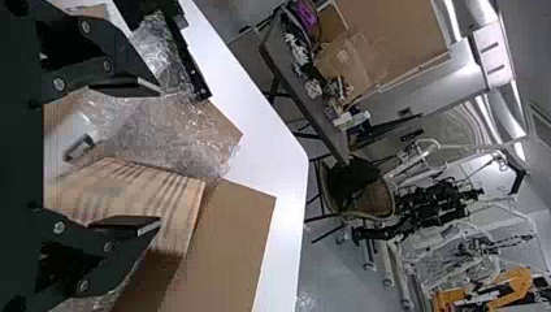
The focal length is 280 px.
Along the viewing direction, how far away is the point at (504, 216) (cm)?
522.9
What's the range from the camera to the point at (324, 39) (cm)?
317.0
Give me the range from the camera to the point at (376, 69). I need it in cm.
176.3
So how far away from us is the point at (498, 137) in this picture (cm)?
450.4
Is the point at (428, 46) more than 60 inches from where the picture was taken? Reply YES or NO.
YES.
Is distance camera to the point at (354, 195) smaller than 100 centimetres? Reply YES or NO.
NO.
